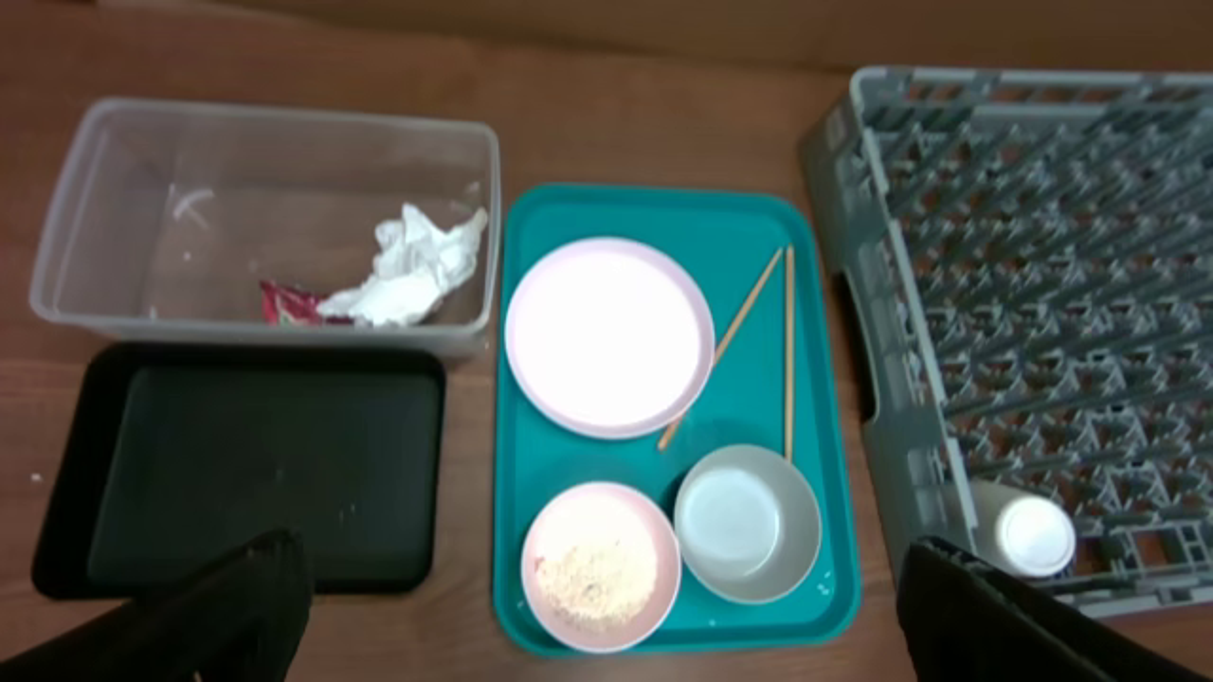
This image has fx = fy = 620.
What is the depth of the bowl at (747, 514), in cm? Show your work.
Real size ≈ 12.2 cm
Edge pixels: (748, 446), (748, 603)
Size in the image = 603 − 446 = 157 px
Distance = focal length × real size / size in the image = 620 × 12.2 / 157 = 48.2 cm
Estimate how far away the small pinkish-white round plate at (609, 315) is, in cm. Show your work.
Real size ≈ 18.5 cm
Edge pixels: (505, 339), (713, 339)
Size in the image = 713 − 505 = 208 px
Distance = focal length × real size / size in the image = 620 × 18.5 / 208 = 55.1 cm
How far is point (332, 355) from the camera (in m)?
0.507
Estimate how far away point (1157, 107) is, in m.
0.651
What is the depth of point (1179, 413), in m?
0.594
